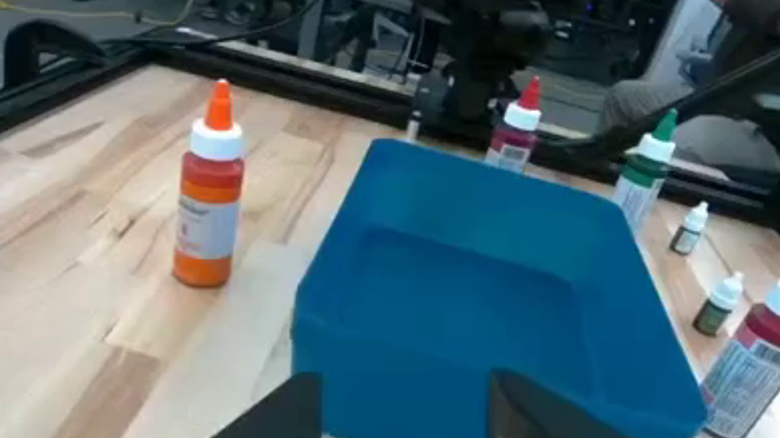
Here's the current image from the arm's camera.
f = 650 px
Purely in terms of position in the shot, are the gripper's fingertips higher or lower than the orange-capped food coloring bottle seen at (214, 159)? lower
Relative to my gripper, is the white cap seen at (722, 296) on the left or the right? right
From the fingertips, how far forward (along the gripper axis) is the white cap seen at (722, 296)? approximately 34.3cm
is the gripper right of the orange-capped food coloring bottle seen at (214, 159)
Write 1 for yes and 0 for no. 1
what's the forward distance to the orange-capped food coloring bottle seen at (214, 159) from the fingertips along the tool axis approximately 25.7cm
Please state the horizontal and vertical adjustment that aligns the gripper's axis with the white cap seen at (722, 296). right 25.8cm, then down 10.9cm
